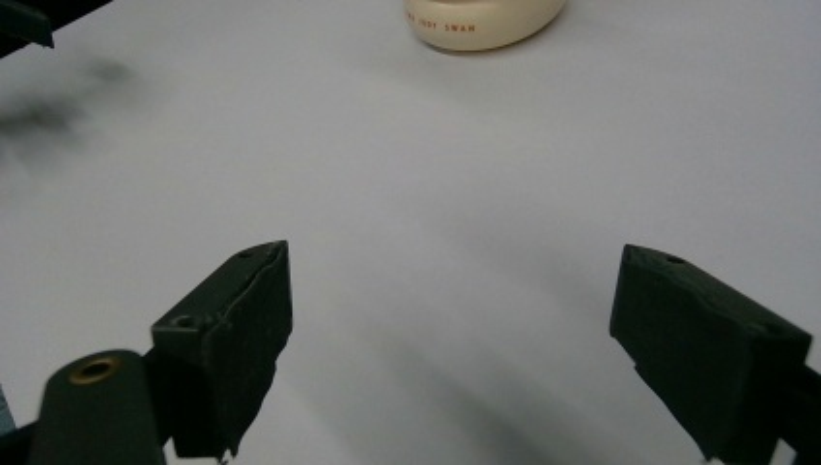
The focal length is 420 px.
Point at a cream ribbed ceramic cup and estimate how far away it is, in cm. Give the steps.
Position in the image: (459, 24)
Edge pixels: (409, 25), (545, 25)
Size in the image = 545 - 409 = 136 px
True size ≈ 8.0 cm
Distance = focal length * true size / size in the image = 420 * 8.0 / 136 = 24.7 cm
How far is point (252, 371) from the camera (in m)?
0.075
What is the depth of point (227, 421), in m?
0.066
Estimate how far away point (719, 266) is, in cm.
14.1
